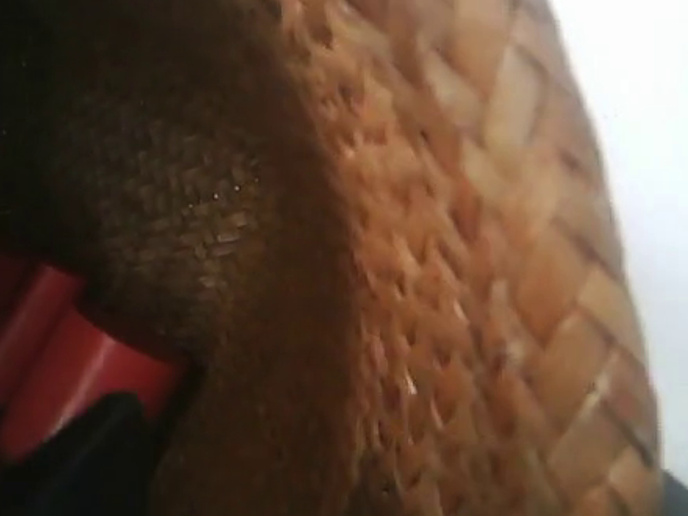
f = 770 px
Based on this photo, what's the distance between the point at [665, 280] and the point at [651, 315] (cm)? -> approx 2.0 cm
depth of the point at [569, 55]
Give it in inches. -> Maybe 15.2 in.
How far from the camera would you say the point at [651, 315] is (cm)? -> I'd say 38.7 cm.
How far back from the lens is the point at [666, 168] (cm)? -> 39.6 cm from the camera.
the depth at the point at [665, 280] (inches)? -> The depth is 15.4 in.
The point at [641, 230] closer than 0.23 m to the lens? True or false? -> False.
